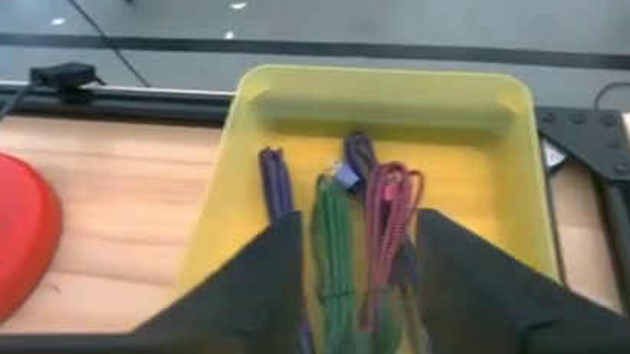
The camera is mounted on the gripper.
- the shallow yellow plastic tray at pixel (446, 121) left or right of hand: Right
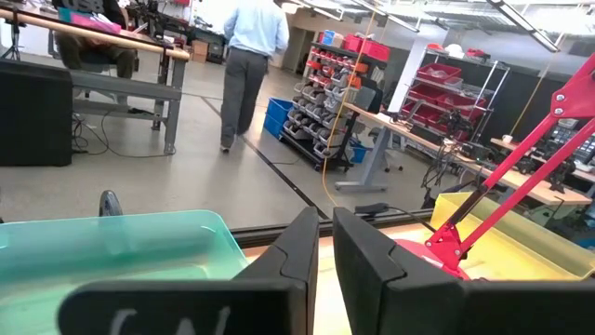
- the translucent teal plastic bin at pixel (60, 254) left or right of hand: Left
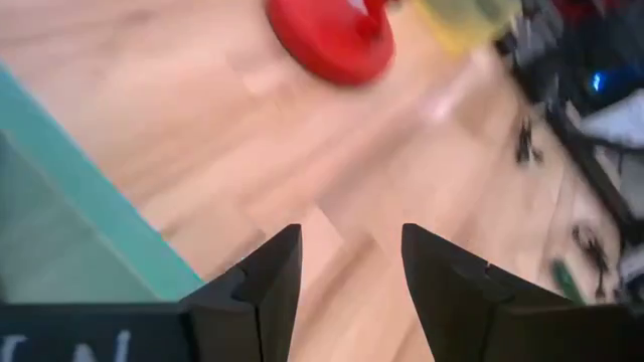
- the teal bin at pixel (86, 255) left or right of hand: Left
